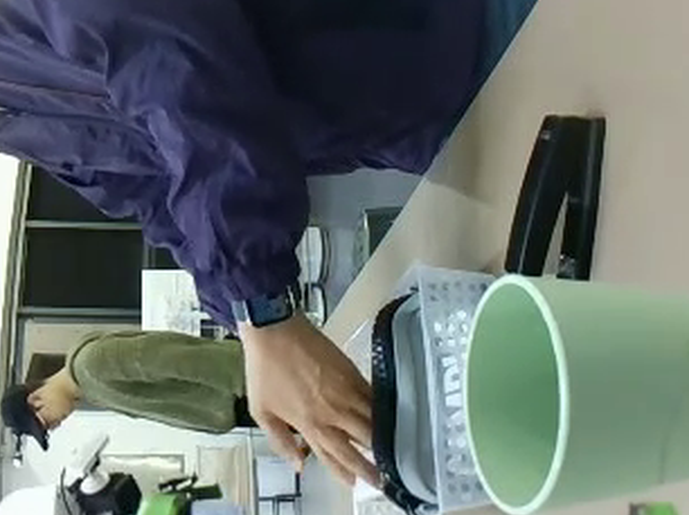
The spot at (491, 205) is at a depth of 0.71 m.
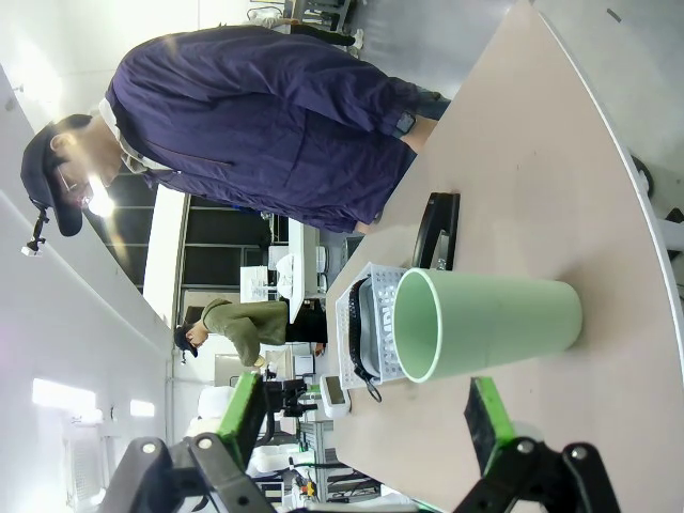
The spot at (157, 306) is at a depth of 4.94 m.
